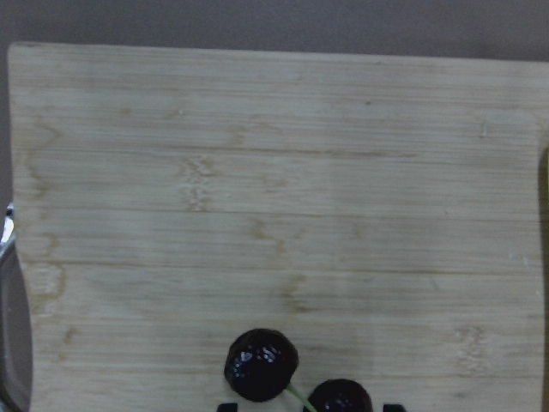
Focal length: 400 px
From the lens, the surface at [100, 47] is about 157 millimetres away.
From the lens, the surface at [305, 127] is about 163 millimetres away.
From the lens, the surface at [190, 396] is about 172 millimetres away.
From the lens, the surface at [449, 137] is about 165 millimetres away.
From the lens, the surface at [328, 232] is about 167 millimetres away.
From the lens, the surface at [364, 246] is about 168 millimetres away.
